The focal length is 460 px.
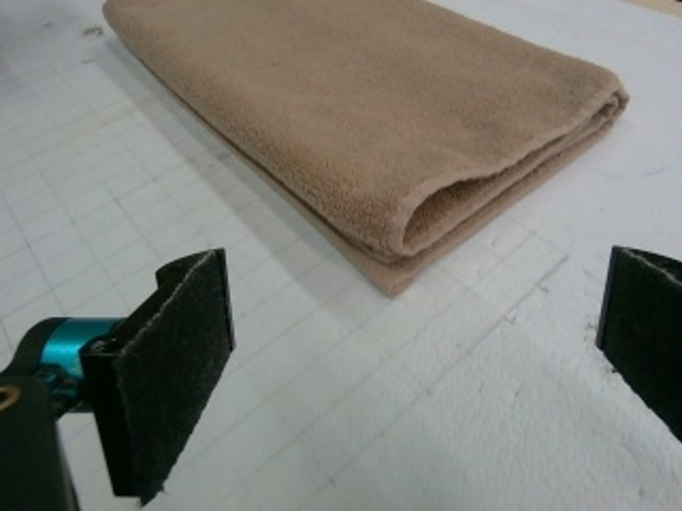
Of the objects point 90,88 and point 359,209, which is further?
point 90,88

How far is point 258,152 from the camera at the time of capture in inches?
9.50

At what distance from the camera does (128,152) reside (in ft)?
0.955

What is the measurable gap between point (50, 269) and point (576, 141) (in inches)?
11.13

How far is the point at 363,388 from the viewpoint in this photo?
179mm

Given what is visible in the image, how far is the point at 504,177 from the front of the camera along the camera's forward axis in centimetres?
21.9

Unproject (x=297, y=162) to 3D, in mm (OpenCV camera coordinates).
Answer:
(-20, -44, 221)

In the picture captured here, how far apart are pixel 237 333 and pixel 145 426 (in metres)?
0.131

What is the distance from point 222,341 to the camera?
99mm

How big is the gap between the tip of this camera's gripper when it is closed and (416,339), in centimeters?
8.4

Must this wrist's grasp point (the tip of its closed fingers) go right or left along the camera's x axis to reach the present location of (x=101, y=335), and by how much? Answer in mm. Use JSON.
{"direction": "left", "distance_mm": 53}

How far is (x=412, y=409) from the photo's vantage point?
171mm

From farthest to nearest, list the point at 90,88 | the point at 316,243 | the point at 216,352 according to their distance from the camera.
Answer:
the point at 90,88
the point at 316,243
the point at 216,352

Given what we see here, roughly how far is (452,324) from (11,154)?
0.960ft

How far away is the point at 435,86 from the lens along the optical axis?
0.264 m

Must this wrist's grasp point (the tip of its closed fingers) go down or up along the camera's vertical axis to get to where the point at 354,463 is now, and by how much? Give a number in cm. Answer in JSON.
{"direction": "down", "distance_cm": 6.6}

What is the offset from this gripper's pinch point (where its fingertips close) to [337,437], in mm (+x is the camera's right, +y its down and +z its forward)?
(-16, 60, 56)

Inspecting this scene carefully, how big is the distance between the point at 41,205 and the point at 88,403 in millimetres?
242

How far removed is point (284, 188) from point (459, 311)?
0.115m

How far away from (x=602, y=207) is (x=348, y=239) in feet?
0.424

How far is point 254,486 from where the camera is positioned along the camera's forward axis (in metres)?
0.160

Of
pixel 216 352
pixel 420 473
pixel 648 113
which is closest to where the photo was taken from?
pixel 216 352

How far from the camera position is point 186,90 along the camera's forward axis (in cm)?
29.1

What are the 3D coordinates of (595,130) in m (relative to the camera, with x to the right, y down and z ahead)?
(0.146, -0.072, 0.257)

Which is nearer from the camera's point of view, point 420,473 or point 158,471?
point 158,471

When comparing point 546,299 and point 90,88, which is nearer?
point 546,299

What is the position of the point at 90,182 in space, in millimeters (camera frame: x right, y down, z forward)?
(-145, -43, 276)
